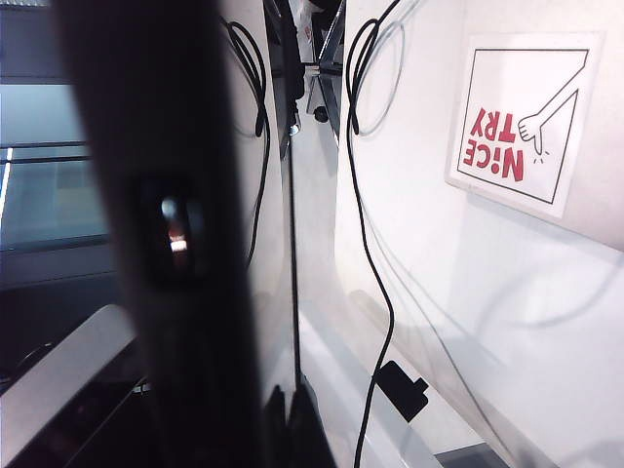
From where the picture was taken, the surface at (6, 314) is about 268 cm away.
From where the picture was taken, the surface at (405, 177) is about 39 cm away.
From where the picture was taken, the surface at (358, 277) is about 50 cm away.
